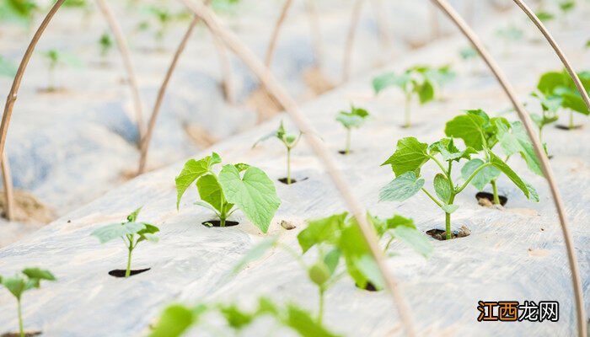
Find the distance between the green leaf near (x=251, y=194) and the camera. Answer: Depth: 100.8 cm.
